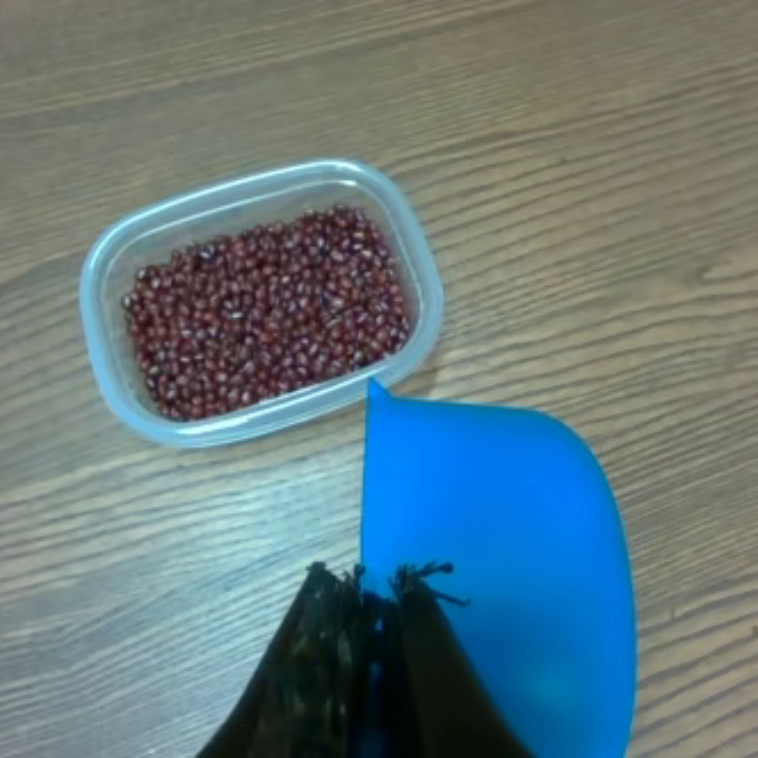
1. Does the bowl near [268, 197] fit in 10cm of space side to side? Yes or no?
no
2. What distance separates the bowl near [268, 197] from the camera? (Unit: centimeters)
36.5
